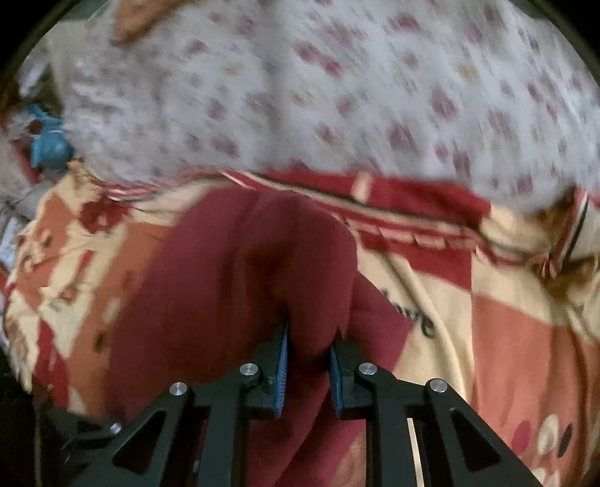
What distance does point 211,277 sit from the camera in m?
0.140

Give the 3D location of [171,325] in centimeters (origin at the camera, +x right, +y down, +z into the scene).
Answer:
(-8.7, 4.0, 13.4)

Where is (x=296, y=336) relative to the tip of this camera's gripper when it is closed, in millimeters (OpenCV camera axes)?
(-3, -6, -34)

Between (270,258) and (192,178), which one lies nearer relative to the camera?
(270,258)

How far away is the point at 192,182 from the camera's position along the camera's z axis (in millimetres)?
291

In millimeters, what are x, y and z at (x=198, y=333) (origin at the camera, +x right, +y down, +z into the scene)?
(-63, 42, 127)

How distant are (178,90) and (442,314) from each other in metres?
0.408

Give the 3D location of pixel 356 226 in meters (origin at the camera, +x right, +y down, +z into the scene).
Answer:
(0.053, -0.038, 0.222)

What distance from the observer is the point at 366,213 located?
21.8cm

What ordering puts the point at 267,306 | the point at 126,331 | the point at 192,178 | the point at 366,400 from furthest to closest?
the point at 192,178, the point at 126,331, the point at 267,306, the point at 366,400

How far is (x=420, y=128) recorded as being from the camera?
171 mm

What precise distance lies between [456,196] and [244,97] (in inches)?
9.87

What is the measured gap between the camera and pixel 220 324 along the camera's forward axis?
0.124m

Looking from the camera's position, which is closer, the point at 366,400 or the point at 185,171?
the point at 366,400

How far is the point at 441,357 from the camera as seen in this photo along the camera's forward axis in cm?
14.5

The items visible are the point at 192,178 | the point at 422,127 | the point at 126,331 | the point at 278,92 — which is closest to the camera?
the point at 126,331

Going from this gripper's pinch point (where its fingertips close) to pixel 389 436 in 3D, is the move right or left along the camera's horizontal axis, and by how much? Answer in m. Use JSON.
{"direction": "right", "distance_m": 0.021}

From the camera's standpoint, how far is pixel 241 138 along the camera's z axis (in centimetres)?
23.9

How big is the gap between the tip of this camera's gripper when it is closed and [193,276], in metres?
0.080

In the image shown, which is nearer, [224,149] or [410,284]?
[410,284]

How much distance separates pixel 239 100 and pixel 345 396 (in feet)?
0.950

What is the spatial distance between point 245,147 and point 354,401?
0.272 meters

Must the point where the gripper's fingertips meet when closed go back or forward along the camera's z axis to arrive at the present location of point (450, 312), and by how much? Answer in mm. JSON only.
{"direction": "forward", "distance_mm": 34}

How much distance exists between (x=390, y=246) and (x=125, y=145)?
49.0 cm

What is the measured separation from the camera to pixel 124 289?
0.809 ft

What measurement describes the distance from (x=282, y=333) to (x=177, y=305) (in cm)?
8.7

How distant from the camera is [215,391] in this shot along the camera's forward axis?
0.069 m
